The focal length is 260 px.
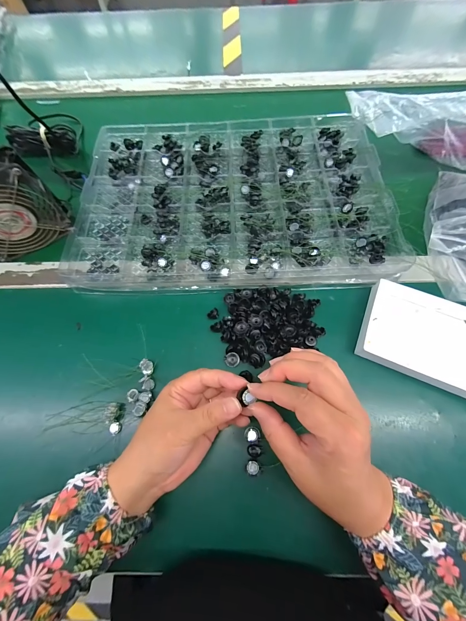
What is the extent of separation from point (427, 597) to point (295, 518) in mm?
103

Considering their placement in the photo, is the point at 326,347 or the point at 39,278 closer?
the point at 326,347

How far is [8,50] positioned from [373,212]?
0.94 meters

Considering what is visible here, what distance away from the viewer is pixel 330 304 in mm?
336

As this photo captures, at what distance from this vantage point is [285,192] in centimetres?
38.3

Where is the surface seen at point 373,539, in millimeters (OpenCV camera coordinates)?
(102, 166, 186)

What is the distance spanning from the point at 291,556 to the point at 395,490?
0.12m

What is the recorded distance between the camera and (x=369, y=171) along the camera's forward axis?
0.39m

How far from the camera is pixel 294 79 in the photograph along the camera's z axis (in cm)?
53.2

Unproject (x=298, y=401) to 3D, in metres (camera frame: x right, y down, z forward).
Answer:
(0.045, 0.063, 0.177)

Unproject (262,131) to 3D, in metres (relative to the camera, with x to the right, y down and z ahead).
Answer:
(0.050, -0.306, 0.439)

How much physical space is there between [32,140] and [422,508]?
752mm

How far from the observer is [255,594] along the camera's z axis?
0.23 metres

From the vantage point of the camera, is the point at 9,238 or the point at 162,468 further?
the point at 9,238

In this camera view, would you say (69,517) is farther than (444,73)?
No

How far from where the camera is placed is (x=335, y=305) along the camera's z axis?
0.34 metres

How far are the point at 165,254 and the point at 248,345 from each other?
164mm

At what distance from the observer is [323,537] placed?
0.778 feet

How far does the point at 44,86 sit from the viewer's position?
551 mm

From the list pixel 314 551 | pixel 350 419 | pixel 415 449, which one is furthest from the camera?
pixel 415 449

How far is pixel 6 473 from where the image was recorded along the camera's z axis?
0.28 m

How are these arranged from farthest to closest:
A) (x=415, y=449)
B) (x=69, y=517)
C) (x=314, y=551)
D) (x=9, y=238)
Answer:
(x=9, y=238) > (x=415, y=449) > (x=314, y=551) > (x=69, y=517)

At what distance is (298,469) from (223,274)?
232 millimetres
